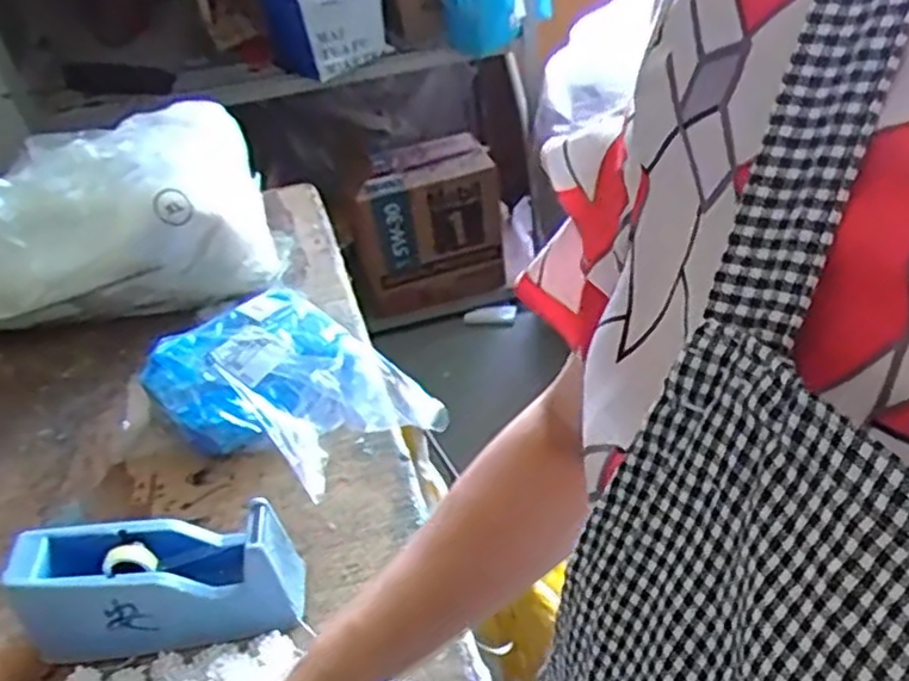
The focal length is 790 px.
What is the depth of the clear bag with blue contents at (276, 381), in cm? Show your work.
Edge pixels: (141, 373), (447, 422)
Physical span ≈ 31.2 cm
Span in the image = √((447 − 141)² + (422 − 373)²) = 310 px
Distance from the camera = focal length × physical span ÷ span in the image = 790 × 31.2 ÷ 310 = 79.5 cm
